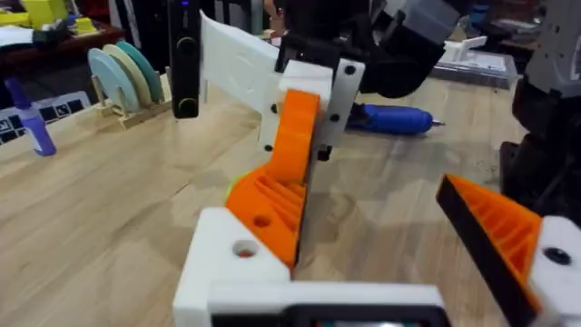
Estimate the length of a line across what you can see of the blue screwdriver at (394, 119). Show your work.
Physical size ≈ 4.7 cm
Opposite edges: (393, 133), (396, 105)
Size in pixels = sqrt((396 - 393)^2 + (133 - 105)^2) = 28 px
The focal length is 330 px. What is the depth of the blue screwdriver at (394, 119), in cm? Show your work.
Depth = focal length * physical size / size in pixels = 330 * 4.7 / 28 = 55.4 cm
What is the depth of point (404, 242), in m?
0.379
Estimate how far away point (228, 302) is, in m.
0.093
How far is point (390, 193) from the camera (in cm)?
44.7
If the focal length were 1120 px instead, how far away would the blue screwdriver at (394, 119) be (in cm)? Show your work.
Depth = focal length * physical size / size in pixels = 1120 * 4.7 / 28 = 188.0 cm
